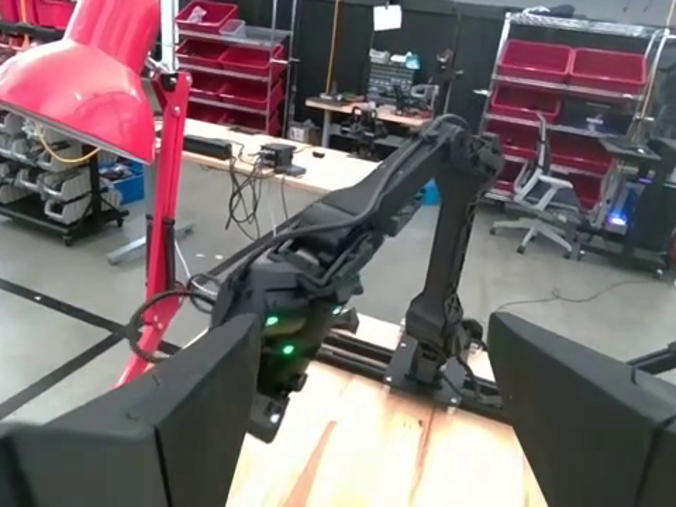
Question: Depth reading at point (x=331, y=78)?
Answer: ~201 inches

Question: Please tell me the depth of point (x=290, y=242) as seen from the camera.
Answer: ~17 inches

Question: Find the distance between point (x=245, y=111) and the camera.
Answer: ~202 inches

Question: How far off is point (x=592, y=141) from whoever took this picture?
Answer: ~155 inches

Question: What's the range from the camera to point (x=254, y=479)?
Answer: ~23 inches

